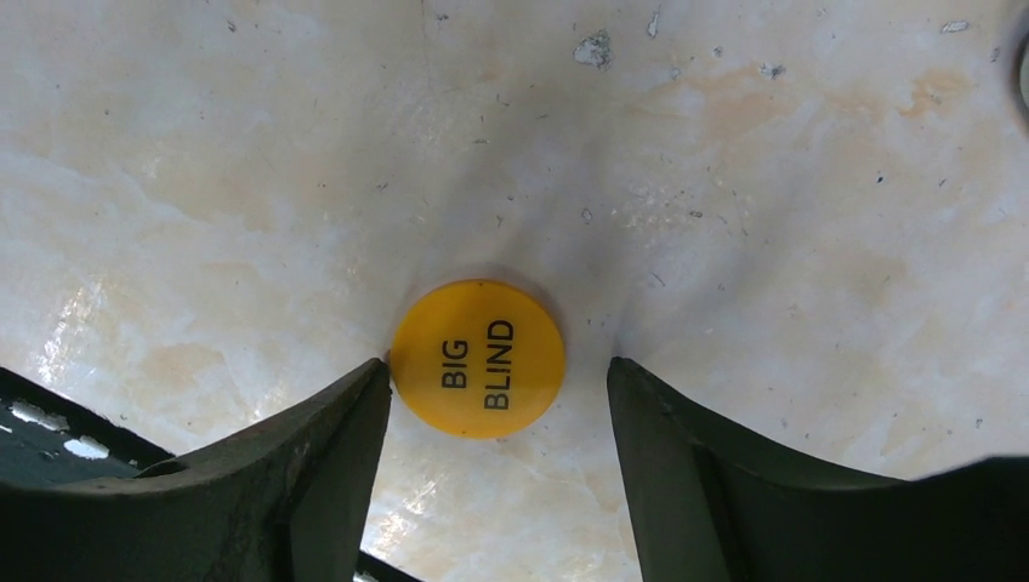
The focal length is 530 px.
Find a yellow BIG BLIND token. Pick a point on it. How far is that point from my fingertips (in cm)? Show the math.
Where the fingertips would meet: at (500, 366), depth ≈ 14.9 cm
Yellow BIG BLIND token: at (477, 354), depth ≈ 14.6 cm
Forward = object depth − fingertip depth = 14.6 − 14.9 = -0.3 cm
Right of the fingertips ≈ -0.6 cm
Down from the fingertips ≈ -0.4 cm
Distance = √(forward² + right² + down²) = √((-0.3)² + (-0.6)² + (-0.4)²) = 0.8 cm
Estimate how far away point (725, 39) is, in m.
0.12
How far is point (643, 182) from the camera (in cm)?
13.3
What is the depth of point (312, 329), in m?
0.14
